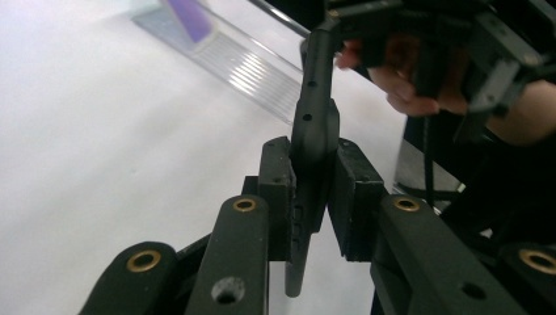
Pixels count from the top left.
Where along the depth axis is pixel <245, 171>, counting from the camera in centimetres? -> 29.7
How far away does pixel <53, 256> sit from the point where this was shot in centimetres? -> 19.1
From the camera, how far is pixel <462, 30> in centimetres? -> 17.4
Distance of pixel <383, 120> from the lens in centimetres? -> 46.5
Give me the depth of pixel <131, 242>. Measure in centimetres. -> 21.6
